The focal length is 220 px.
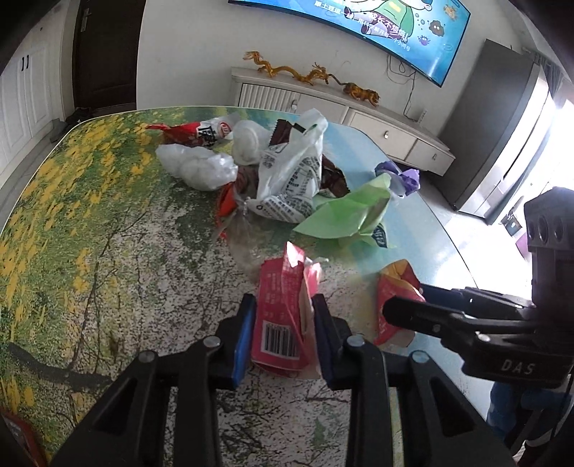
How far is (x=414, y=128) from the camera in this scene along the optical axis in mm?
1195

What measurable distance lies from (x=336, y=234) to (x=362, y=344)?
0.078 m

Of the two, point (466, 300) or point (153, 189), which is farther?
point (153, 189)

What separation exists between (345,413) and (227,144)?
277mm

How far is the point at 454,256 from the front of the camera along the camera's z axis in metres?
0.228

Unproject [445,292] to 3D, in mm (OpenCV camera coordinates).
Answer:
(125, 40, 135)

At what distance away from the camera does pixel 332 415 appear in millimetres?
97

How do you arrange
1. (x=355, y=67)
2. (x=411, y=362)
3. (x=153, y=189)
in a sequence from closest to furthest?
(x=411, y=362)
(x=153, y=189)
(x=355, y=67)

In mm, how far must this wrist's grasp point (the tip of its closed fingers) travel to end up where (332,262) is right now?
57

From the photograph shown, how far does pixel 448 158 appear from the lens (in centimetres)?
137.6

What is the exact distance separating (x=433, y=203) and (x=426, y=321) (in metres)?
1.724

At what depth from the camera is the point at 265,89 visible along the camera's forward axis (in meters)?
0.856

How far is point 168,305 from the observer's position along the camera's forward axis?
116mm

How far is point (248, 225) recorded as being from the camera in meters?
0.155

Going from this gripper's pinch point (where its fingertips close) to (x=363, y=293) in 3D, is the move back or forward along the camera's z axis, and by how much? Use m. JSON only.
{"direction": "forward", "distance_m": 0.027}

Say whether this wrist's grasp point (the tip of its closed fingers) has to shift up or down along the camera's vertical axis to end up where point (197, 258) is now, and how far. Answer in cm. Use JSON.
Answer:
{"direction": "up", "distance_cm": 2.4}

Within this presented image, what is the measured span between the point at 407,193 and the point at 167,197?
270mm

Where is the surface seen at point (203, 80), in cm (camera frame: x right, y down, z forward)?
(-45.8, -92.3, 94.8)

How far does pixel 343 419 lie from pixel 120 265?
174 mm

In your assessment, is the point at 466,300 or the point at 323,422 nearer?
the point at 323,422

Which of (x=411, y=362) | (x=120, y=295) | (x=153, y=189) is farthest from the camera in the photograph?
(x=153, y=189)

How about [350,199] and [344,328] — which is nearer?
[344,328]

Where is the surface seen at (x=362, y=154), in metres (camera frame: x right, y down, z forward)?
(0.128, -0.142, 0.324)

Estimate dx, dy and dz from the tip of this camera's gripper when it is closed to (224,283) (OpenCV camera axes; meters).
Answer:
(-0.038, -0.008, 0.005)

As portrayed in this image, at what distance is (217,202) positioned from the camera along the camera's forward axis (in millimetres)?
176

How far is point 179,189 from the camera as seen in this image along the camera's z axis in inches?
6.91

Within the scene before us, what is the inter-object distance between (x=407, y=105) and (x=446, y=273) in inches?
66.91
